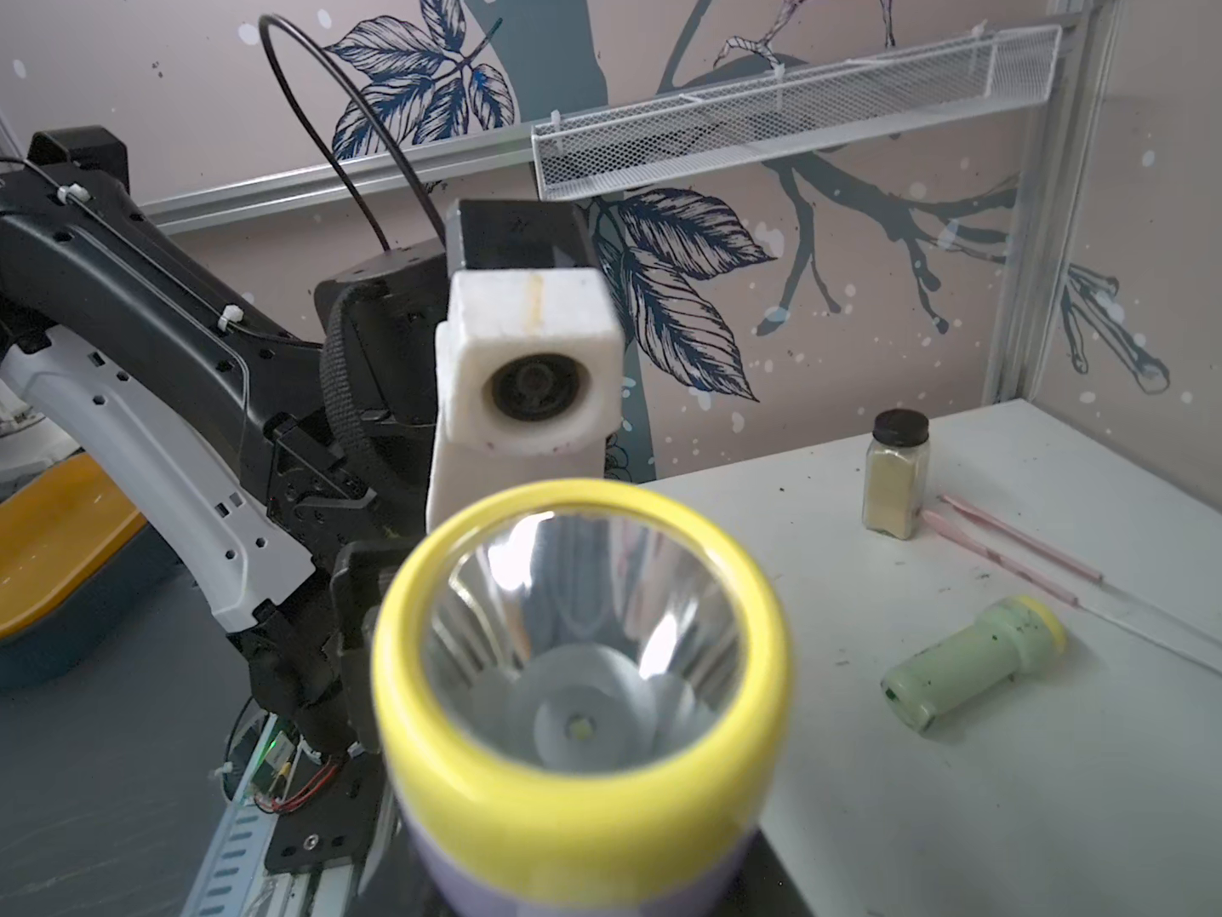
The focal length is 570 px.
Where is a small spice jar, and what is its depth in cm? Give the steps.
Location: (899, 452)
Opposite edges: (888, 534), (902, 409)
Apparent size = √((902 − 888)² + (534 − 409)²) = 126 px
True size ≈ 11.0 cm
Depth = focal length × true size ÷ apparent size = 570 × 11.0 ÷ 126 = 49.8 cm
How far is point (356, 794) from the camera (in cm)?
41.5
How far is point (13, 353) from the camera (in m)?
0.299
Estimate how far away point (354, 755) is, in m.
0.433
